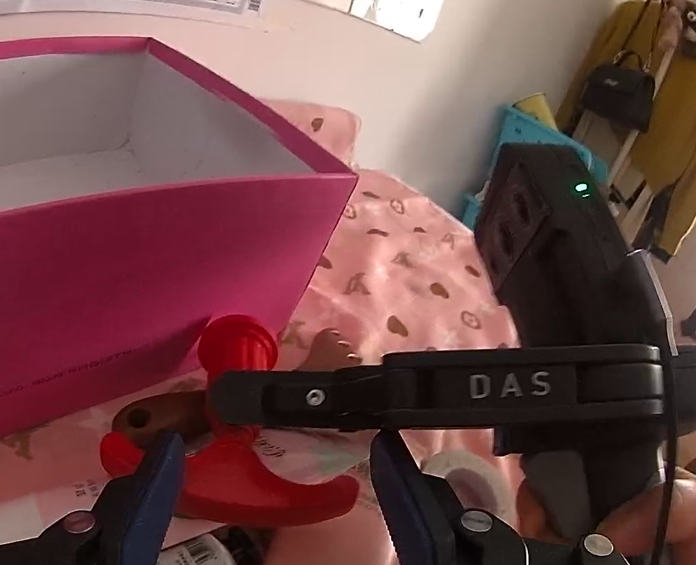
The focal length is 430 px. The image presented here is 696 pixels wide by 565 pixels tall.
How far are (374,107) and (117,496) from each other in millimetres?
577

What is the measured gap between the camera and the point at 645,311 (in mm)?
108

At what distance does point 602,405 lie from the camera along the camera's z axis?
86mm

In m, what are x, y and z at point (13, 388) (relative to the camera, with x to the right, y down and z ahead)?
(-0.117, 0.035, 0.116)

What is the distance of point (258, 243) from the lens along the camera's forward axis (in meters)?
0.166

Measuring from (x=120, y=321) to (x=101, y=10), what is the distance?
0.292 m

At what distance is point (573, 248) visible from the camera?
0.123 metres

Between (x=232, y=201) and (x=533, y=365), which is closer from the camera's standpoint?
(x=533, y=365)

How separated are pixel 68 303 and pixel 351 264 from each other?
0.226 meters

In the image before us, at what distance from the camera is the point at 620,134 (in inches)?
37.10

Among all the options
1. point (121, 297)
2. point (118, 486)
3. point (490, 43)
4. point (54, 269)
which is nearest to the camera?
point (118, 486)

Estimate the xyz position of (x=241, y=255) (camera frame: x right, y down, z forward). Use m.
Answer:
(-0.041, -0.011, 0.163)

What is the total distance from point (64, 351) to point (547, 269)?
169 mm

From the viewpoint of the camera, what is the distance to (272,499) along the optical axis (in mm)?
122

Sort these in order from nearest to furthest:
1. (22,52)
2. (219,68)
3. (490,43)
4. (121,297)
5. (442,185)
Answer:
(121,297) < (22,52) < (219,68) < (490,43) < (442,185)

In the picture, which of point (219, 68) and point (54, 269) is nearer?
point (54, 269)

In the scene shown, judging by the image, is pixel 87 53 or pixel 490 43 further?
pixel 490 43

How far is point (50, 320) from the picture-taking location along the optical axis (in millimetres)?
113

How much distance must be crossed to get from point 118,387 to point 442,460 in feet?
0.522

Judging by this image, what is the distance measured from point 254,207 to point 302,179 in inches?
0.86

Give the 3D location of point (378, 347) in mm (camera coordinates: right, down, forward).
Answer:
(19, 39, 262)

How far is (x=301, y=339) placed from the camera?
24.3cm

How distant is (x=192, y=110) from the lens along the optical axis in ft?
0.842
